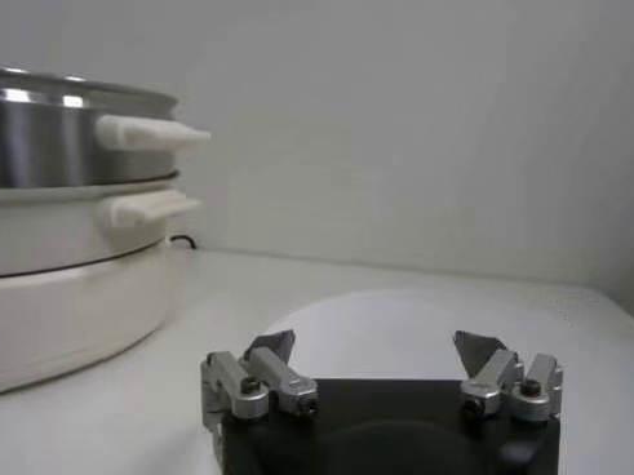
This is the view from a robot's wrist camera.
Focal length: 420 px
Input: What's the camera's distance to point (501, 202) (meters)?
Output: 0.605
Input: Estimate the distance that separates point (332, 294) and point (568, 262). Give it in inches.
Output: 14.4
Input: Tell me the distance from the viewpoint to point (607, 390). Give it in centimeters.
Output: 31.0
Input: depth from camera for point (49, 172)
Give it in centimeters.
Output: 30.2
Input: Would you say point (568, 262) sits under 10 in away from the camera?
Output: Nope.
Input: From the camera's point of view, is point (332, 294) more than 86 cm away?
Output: Nope.
